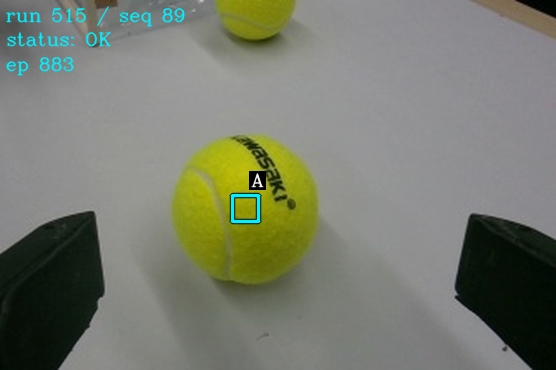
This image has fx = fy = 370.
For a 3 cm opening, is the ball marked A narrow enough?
No.
